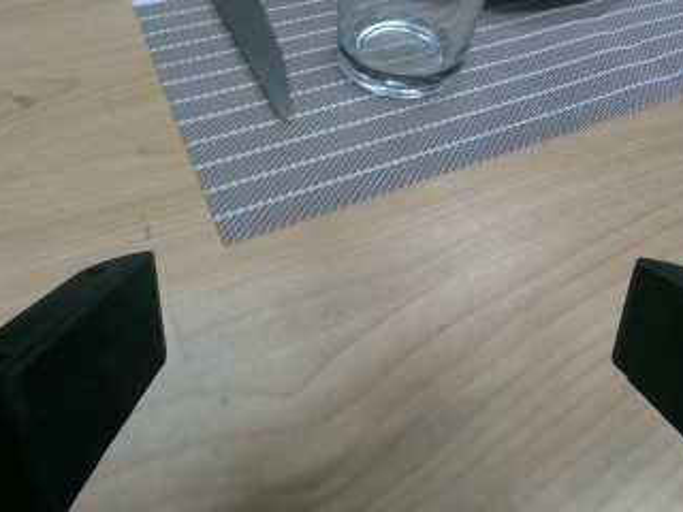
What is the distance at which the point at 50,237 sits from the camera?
16.1cm

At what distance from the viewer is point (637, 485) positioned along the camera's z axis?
0.13 metres

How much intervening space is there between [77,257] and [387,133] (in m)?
0.12

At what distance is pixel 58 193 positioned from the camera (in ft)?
0.56

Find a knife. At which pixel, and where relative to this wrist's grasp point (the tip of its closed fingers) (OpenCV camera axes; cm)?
(259,48), offset (-4.8, -10.2, 9.7)

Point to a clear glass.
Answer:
(406,35)

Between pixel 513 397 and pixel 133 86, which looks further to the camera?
pixel 133 86

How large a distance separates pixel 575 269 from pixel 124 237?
0.16 meters

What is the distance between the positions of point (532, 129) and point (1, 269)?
0.21 meters

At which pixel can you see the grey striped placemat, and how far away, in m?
(449, 118), 0.197 m

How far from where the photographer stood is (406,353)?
5.68 inches

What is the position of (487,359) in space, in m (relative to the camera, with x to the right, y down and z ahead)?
(0.046, 0.032, 0.144)

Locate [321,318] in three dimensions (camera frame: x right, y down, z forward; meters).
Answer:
(-0.006, 0.020, 0.149)

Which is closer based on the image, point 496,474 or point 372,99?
point 496,474

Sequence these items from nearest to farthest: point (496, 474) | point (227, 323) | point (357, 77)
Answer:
point (496, 474) < point (227, 323) < point (357, 77)

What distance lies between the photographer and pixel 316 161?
0.599ft

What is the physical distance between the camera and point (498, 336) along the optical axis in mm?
148

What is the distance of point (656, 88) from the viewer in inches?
8.37

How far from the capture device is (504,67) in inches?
8.54

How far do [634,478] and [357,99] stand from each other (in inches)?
6.60
